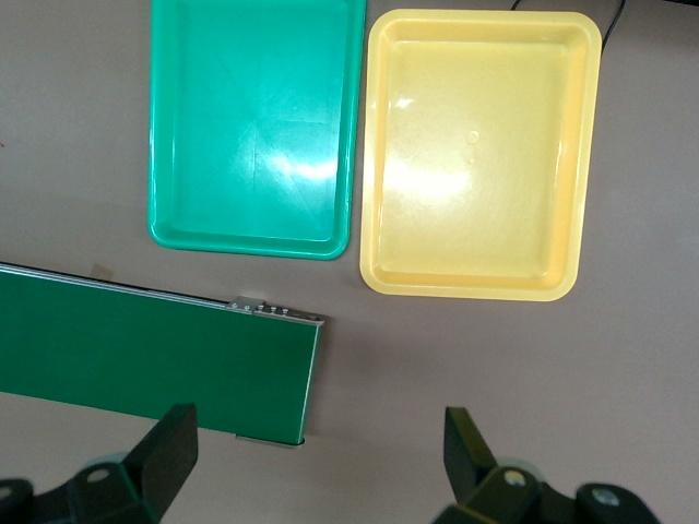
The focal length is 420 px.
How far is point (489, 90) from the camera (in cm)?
51.4
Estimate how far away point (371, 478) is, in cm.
58.3
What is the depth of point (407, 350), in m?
0.559
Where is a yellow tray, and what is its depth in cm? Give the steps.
Pixel: (482, 97)
Edge pixels: (365, 148), (588, 158)
Span in pixels = √((588 − 365)² + (158 − 148)²) = 223 px
Real span ≈ 26.1 cm
Distance from the camera = focal length × real span ÷ span in pixels = 420 × 26.1 ÷ 223 = 49.2 cm
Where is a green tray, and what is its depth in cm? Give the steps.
Pixel: (256, 76)
Edge pixels: (151, 126), (355, 130)
Span in pixels = √((355 − 151)² + (130 − 126)²) = 204 px
Real span ≈ 25.0 cm
Distance from the camera = focal length × real span ÷ span in pixels = 420 × 25.0 ÷ 204 = 51.5 cm
